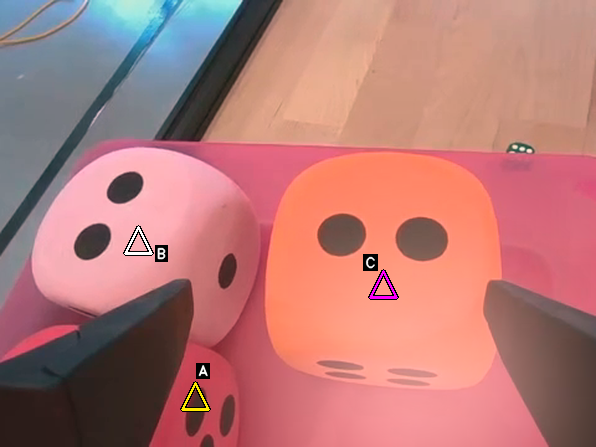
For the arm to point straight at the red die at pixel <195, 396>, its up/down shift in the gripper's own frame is 5.6 centimeters down.
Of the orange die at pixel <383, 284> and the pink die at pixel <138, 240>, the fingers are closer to the orange die.
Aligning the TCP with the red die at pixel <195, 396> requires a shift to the left.
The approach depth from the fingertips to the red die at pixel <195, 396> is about 2.3 centimeters.
